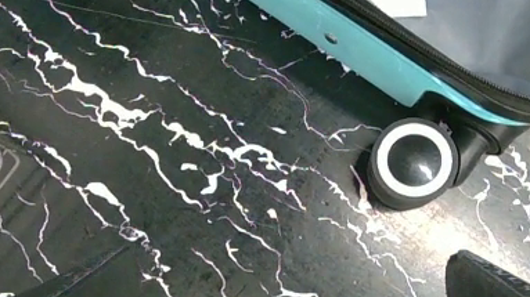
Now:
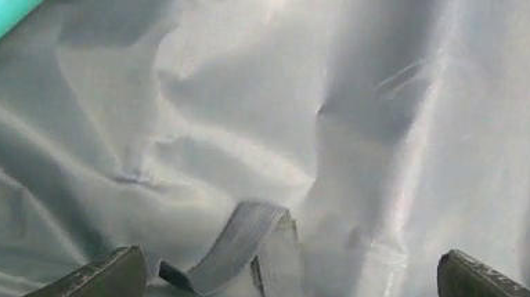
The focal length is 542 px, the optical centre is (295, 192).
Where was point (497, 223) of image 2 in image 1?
[493, 12]
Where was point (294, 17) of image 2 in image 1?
out of view
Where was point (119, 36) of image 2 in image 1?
out of view
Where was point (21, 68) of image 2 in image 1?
out of view
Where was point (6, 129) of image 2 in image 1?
out of view
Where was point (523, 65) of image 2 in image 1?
out of view
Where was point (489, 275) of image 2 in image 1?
on the gripper
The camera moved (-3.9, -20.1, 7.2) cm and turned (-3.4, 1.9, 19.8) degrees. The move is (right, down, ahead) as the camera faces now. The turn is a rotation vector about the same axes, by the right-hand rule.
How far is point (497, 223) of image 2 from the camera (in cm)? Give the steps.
In image 1: (493, 12)
Lens distortion: small
With the camera's turn undone = (493, 12) rotated by (3.4, -1.9, -19.8) degrees = (399, -77)
Shift in y = -77 - 223 = -300 px
Pixels from centre = -77 - 192 = -269 px
Depth = (focal length * move down - pixels from centre * move ahead) / shift = (542 * (-20.1) - (-269) * 7.2) / (-300) = (-10894.2 - (-1936.8)) / (-300) = -8957.4 / (-300) = 29.9 cm
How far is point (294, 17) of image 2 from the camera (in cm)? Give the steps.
In image 1: out of view, so can't triangulate
Depth ~ 28.9 cm
